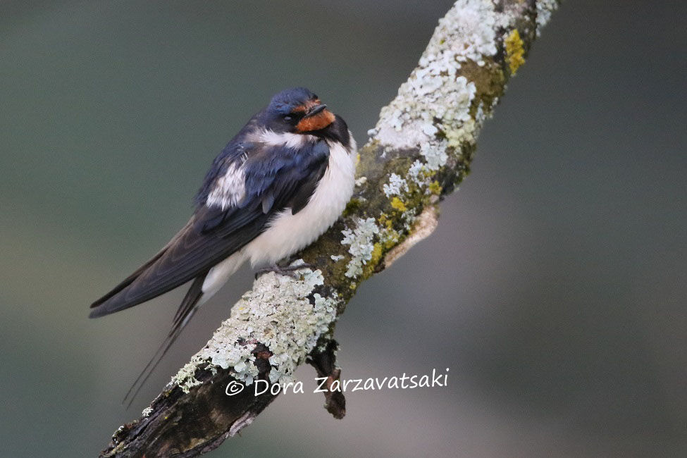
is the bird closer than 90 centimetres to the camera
yes
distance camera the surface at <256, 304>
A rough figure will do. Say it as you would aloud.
forty-two centimetres
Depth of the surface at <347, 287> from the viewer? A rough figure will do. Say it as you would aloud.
forty-four centimetres
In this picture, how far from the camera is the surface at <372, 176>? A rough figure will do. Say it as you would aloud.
forty-six centimetres
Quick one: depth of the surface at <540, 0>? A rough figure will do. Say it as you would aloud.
fifty centimetres
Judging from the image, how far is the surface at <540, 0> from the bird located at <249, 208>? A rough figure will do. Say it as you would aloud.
seventeen centimetres
